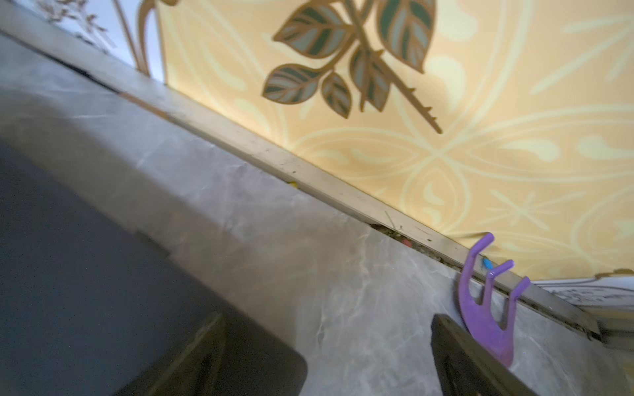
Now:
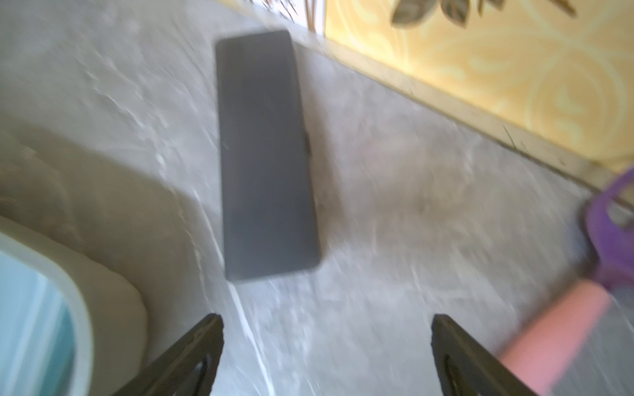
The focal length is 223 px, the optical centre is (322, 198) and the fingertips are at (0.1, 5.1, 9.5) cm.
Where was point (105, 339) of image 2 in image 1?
out of view
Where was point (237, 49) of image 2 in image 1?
out of view
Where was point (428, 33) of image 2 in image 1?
[308, 115]
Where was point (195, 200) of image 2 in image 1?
out of view
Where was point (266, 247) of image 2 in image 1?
out of view
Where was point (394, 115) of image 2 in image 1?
[276, 209]
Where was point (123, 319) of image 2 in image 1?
out of view
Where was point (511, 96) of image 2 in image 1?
[390, 185]
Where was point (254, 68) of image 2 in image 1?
out of view
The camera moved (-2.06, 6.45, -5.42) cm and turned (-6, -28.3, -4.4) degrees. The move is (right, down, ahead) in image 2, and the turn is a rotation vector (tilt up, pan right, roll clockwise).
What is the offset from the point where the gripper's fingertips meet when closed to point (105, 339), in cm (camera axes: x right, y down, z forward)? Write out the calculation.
In image 1: out of view, so can't triangulate
Depth by eye ≈ 13.3 cm
Right of the camera ≈ -13.0 cm
Down from the camera ≈ 7.8 cm
From the fingertips = (right, down, depth) - fingertips = (-13.0, 7.8, 13.3) - (0.1, 5.1, 9.5) = (-13.1, 2.7, 3.8) cm
Between the fingers? no
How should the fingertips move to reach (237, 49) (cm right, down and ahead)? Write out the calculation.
In image 1: out of view, so can't triangulate
Depth by eye ≈ 21.1 cm
Right of the camera ≈ -8.1 cm
Down from the camera ≈ -13.2 cm
From the fingertips = (right, down, depth) - fingertips = (-8.1, -13.2, 21.1) - (0.1, 5.1, 9.5) = (-8.2, -18.3, 11.6) cm
Between the fingers? no
